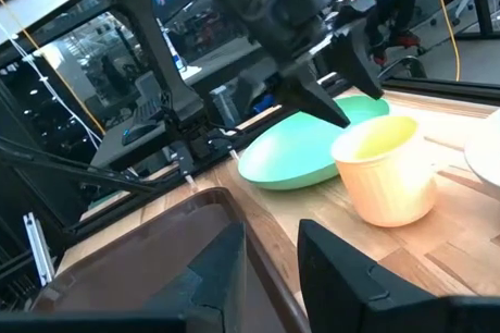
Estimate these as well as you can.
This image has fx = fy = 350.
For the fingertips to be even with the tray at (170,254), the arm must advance 354 millimetres.
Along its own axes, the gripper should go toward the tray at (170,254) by 109 millimetres left and 243 millimetres down.
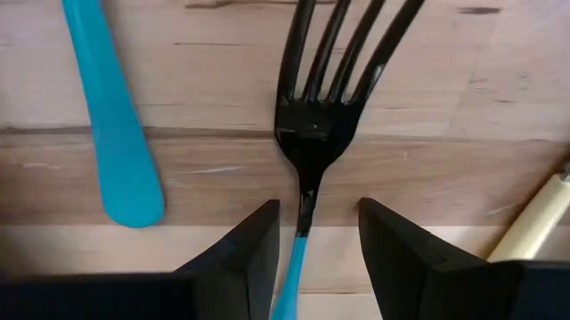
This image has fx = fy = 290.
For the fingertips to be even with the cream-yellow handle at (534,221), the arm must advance 6 millimetres.
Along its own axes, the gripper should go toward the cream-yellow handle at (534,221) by 92 millimetres right and 10 millimetres down.
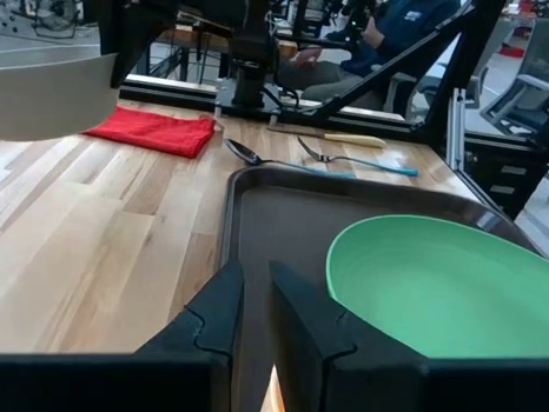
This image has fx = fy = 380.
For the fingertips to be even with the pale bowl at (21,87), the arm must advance 207 millimetres.
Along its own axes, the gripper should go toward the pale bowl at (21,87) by 165 millimetres left and 49 millimetres up.
